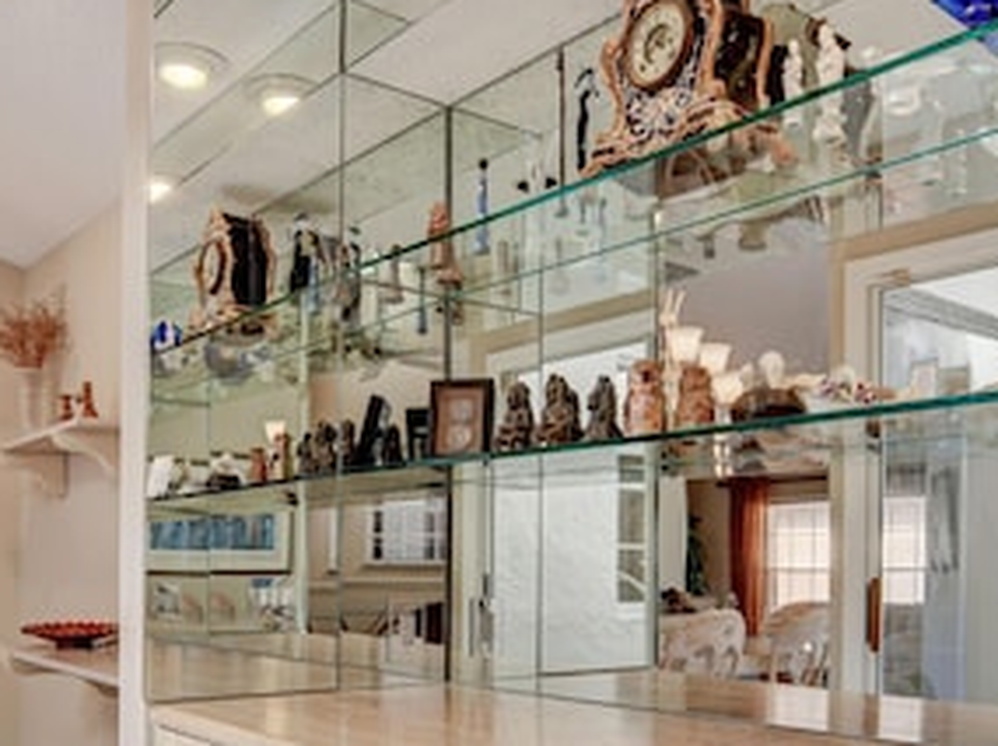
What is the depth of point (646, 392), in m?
1.81
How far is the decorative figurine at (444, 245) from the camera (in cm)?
229.7
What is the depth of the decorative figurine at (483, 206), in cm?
226.4
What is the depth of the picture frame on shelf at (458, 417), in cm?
227.2
